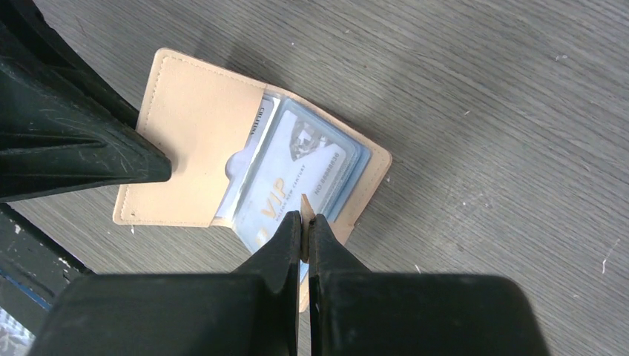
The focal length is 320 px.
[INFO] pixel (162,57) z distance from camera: 13.5 cm
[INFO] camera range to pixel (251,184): 18.6 cm
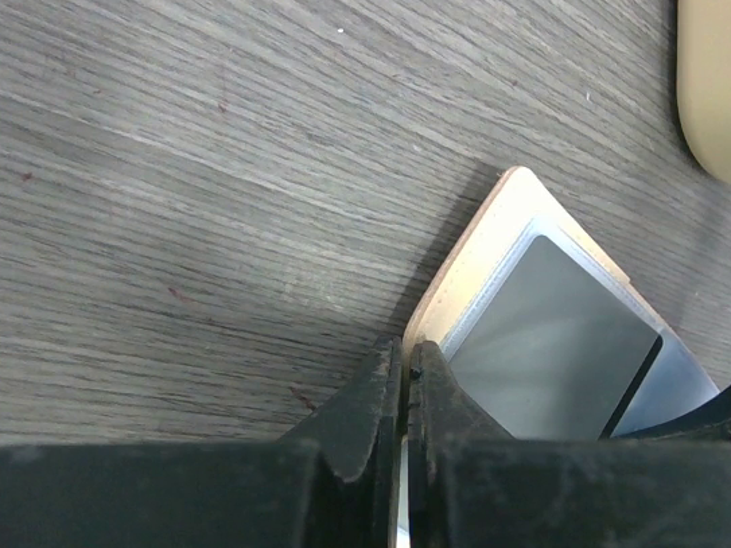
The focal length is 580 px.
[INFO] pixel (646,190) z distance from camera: 19.2 cm
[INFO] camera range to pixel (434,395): 10.3 cm
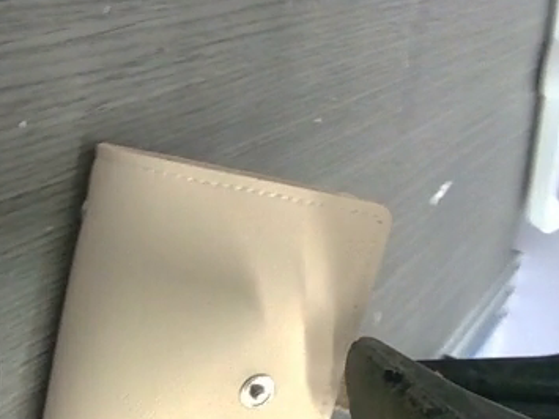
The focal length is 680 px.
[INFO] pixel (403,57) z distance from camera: 30.8 cm
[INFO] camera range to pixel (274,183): 16.4 cm
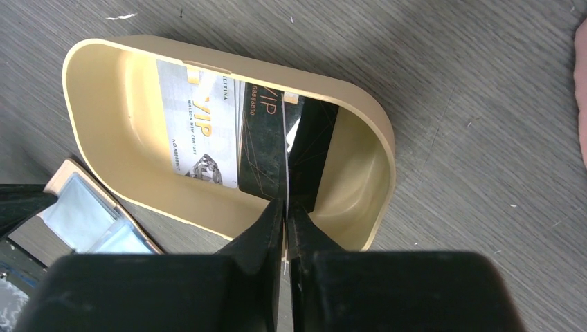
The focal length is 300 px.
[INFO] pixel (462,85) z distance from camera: 14.4 cm
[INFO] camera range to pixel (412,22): 13.9 cm
